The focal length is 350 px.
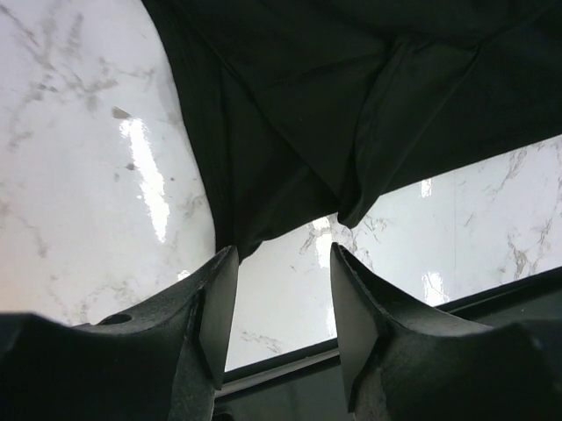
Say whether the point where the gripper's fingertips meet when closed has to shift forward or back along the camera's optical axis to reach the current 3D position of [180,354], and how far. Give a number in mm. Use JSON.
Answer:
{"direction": "back", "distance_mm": 77}

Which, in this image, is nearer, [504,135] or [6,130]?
[6,130]

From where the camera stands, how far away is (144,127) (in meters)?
0.22

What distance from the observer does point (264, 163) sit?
0.24 meters

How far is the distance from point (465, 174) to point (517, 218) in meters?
0.08

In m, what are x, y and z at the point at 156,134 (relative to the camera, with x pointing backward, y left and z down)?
(-0.223, 0.084, -0.050)

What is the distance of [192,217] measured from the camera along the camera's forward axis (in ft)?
0.80

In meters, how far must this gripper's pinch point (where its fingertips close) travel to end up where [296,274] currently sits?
0.13

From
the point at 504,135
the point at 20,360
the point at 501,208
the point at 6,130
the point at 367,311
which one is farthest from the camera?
the point at 501,208

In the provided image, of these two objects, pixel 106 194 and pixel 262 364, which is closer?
pixel 106 194

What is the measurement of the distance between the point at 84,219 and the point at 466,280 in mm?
323

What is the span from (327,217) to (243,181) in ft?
0.24

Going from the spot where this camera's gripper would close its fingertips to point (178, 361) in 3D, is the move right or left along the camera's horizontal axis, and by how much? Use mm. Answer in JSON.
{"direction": "left", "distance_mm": 20}

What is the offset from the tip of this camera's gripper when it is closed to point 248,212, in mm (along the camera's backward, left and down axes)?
(-93, 24, -18)

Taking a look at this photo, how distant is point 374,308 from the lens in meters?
0.08

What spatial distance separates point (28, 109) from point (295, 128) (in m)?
0.16

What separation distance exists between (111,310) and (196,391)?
0.653 ft

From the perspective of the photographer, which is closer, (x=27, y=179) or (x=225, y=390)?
(x=27, y=179)

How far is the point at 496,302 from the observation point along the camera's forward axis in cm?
33.9

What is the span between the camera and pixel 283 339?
293mm

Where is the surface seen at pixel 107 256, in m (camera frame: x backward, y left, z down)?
(-0.238, 0.124, 0.031)

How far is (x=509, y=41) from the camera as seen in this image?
0.822ft

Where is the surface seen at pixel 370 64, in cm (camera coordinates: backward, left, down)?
(-23.3, -5.7, -10.0)

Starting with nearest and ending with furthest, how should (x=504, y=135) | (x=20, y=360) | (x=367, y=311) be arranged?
(x=20, y=360) → (x=367, y=311) → (x=504, y=135)

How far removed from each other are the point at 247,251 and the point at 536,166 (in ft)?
0.86

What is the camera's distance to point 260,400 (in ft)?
1.00

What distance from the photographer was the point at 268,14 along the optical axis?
0.698 ft
